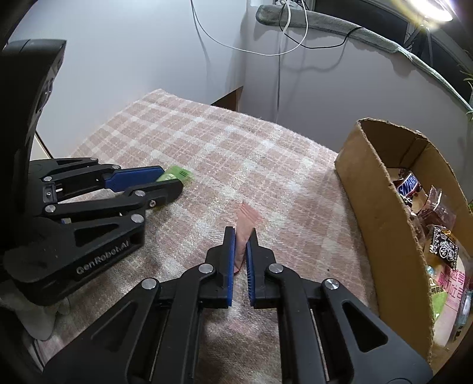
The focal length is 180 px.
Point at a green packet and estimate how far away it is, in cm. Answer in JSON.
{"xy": [173, 172], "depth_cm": 16.3}
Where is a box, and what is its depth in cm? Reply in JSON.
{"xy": [367, 198], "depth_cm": 11.9}
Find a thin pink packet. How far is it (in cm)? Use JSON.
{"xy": [248, 216], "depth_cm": 14.3}
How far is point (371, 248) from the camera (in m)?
0.113
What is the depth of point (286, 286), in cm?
6.5
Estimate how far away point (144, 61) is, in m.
0.252
